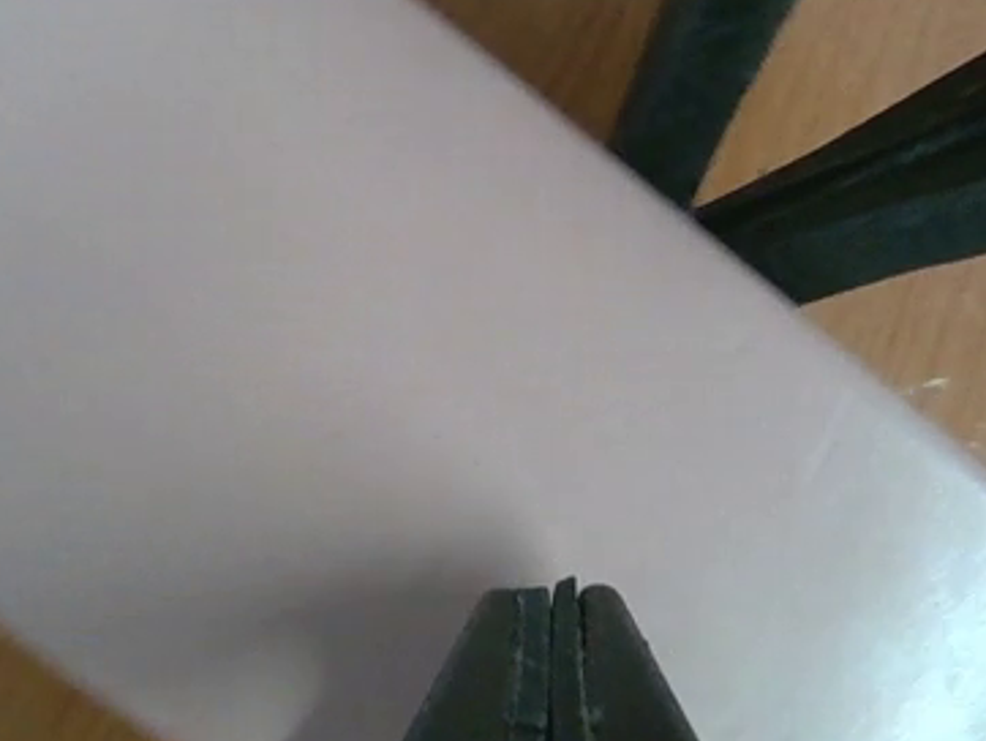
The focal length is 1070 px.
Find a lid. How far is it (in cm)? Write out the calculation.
Pixel: (213, 292)
Edges: (110, 701), (568, 125)
Size in pixels = √((568 − 110)² + (701 − 125)²) = 736 px
True size ≈ 6.8 cm
Depth = focal length × true size ÷ size in pixels = 1070 × 6.8 ÷ 736 = 9.9 cm
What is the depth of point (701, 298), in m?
0.111
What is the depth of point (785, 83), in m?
0.169
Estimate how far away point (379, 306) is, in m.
0.100
